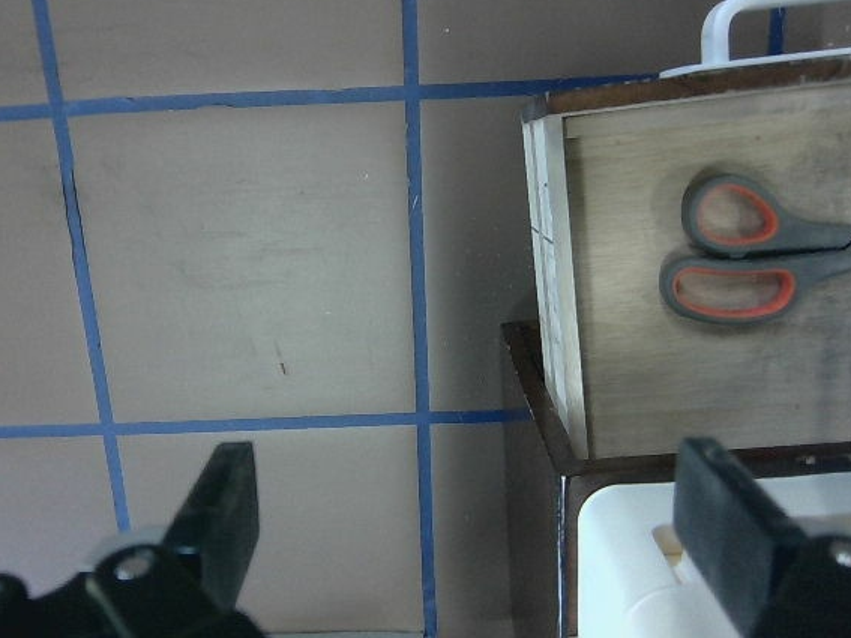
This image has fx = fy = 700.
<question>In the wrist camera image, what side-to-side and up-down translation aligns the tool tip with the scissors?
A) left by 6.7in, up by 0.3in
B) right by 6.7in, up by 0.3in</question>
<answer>B) right by 6.7in, up by 0.3in</answer>
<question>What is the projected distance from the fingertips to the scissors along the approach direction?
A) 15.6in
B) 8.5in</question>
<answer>B) 8.5in</answer>
